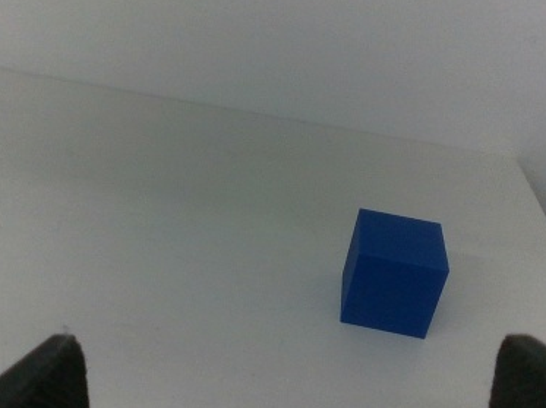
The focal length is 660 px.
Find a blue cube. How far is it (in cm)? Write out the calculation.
Position in the image: (395, 269)
Edge pixels: (384, 329), (406, 218)
Span in the image = sqrt((406 - 384)^2 + (329 - 218)^2) = 113 px
Real span ≈ 6.6 cm
Distance from the camera = focal length * real span / span in the image = 660 * 6.6 / 113 = 38.5 cm
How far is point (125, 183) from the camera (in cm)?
48.8
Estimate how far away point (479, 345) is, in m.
0.385
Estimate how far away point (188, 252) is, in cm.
42.4
